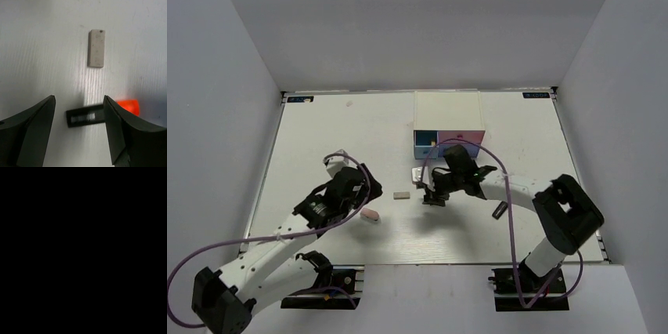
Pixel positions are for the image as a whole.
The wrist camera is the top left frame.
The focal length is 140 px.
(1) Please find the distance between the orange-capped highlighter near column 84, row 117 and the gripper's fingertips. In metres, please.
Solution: The fingertips are 0.051 m from the orange-capped highlighter near column 84, row 117.
